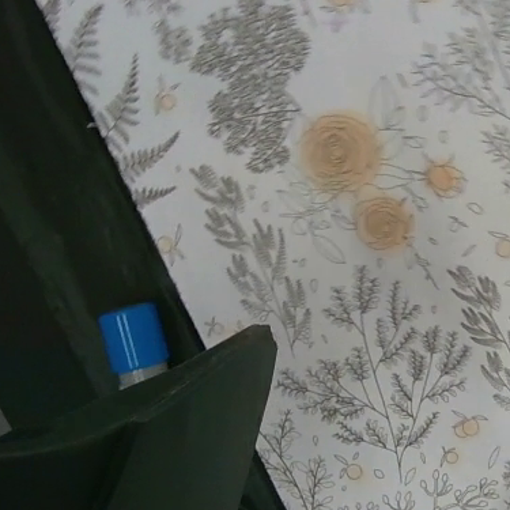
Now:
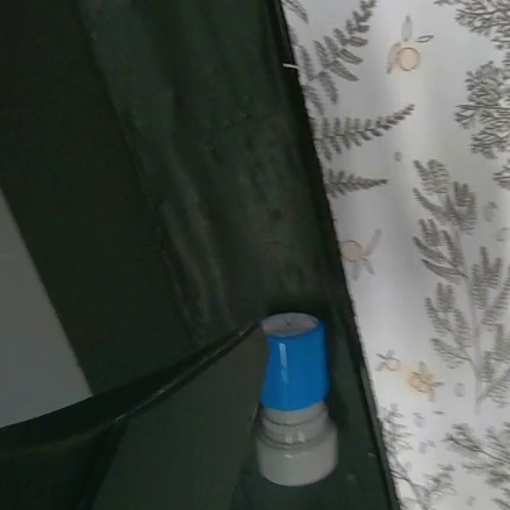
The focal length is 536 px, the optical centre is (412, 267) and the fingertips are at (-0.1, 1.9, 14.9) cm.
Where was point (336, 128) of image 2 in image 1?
[133, 159]
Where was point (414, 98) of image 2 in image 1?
[178, 126]
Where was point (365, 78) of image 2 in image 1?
[143, 121]
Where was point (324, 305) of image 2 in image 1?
[157, 292]
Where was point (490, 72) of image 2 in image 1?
[222, 97]
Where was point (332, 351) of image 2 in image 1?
[169, 325]
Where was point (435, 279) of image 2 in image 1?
[229, 252]
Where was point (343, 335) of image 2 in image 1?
[177, 313]
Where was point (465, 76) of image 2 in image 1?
[207, 104]
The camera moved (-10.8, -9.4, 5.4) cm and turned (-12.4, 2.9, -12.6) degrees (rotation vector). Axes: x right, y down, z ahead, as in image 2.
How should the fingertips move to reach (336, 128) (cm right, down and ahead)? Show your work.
Same point in image 1: (133, 159)
Lens distortion: small
Without the rotation = (133, 159) rotated by (12.4, -2.9, 12.6) degrees = (119, -44)
Disparity in x = 119 − 336 = -217 px
Pixels from centre = 119 − 412 = -293 px
Depth = (focal length × move right − pixels from centre × move ahead) ÷ disparity = (536 × (-10.8) − (-293) × 5.4) ÷ (-217) = (-5788.8 − (-1582.2)) ÷ (-217) = -4206.6 ÷ (-217) = 19.4 cm
Right of the camera = (x − centre x) × depth ÷ focal length = (336 − 412) × 19.4 ÷ 536 = -2.8 cm
Down from the camera = (y − centre y) × depth ÷ focal length = (128 − 267) × 19.4 ÷ 536 = -5.0 cm
Offset = (right, down, depth) − fingertips = (-2.8, -5.0, 19.4) − (-0.1, 1.9, 14.9) = (-2.7, -6.9, 4.5) cm
Between the fingers? no
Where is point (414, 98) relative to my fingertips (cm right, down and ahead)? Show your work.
Same point in image 1: (178, 126)
Lens distortion: small
Without the rotation = (178, 126) rotated by (12.4, -2.9, 12.6) degrees = (175, -71)
Disparity in x = 175 − 414 = -239 px
Pixels from centre = 175 − 412 = -237 px
Depth = (focal length × move right − pixels from centre × move ahead) ÷ disparity = (536 × (-10.8) − (-237) × 5.4) ÷ (-239) = (-5788.8 − (-1279.8)) ÷ (-239) = -4509 ÷ (-239) = 18.9 cm
Right of the camera = (x − centre x) × depth ÷ focal length = (414 − 412) × 18.9 ÷ 536 = 0.1 cm
Down from the camera = (y − centre y) × depth ÷ focal length = (98 − 267) × 18.9 ÷ 536 = -6.0 cm
Offset = (right, down, depth) − fingertips = (0.1, -6.0, 18.9) − (-0.1, 1.9, 14.9) = (0.2, -7.9, 4.0) cm
Between the fingers? no
